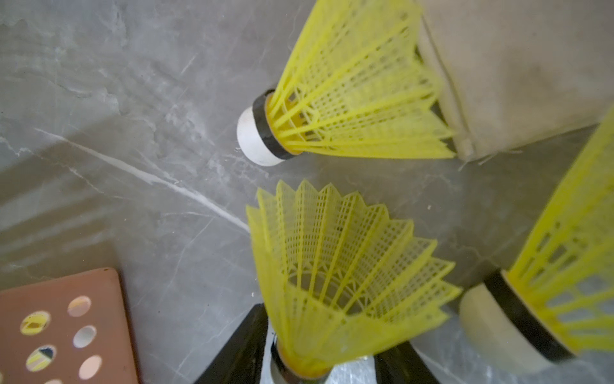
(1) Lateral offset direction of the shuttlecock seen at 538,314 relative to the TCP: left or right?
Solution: right
